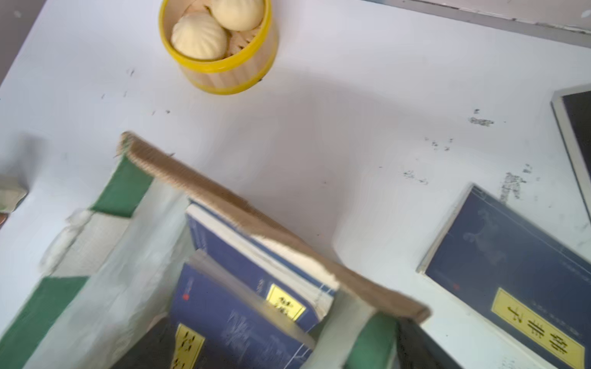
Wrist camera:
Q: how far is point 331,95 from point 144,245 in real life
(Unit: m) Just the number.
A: 0.31
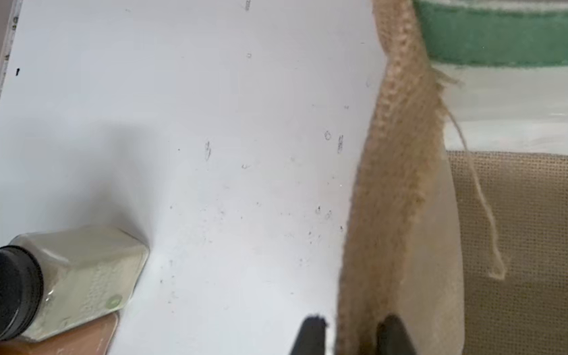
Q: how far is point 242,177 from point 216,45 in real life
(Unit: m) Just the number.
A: 0.10
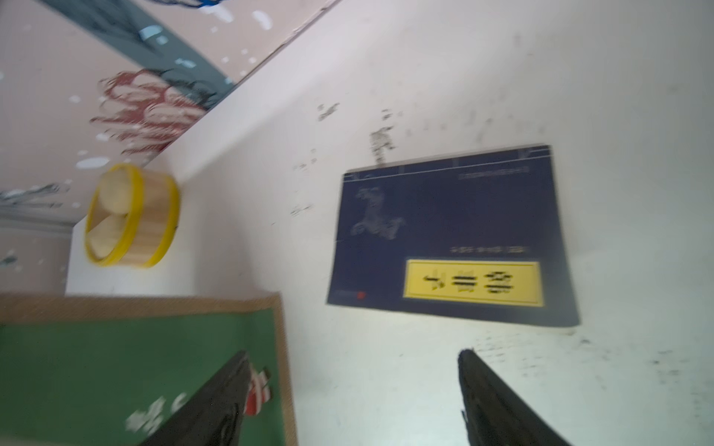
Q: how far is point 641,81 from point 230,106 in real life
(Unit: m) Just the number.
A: 0.48
